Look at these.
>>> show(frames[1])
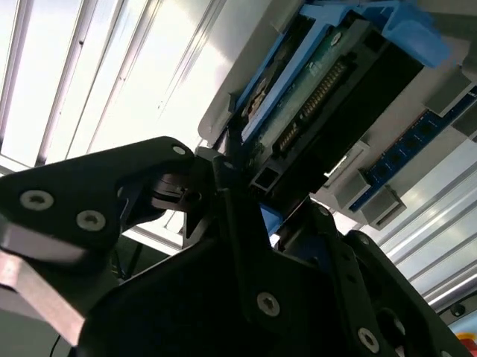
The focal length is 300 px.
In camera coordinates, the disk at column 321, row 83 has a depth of 10.2 centimeters.
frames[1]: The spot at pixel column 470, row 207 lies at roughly 31.1 centimeters from the camera.
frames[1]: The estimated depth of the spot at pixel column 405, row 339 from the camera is 8.5 centimeters.
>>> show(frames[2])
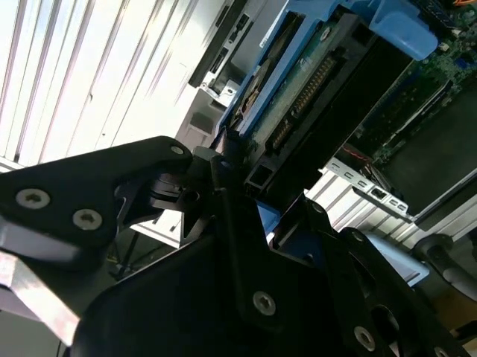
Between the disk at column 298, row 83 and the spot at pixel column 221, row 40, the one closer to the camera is the disk at column 298, row 83.
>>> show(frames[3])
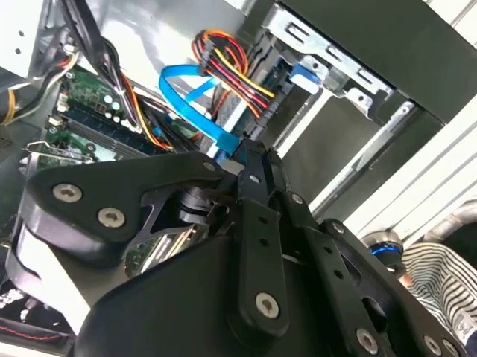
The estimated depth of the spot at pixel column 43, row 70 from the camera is 23.7 centimeters.
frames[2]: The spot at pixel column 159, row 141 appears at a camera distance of 10.9 centimeters.
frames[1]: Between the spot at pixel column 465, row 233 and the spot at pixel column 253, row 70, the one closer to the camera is the spot at pixel column 253, row 70.
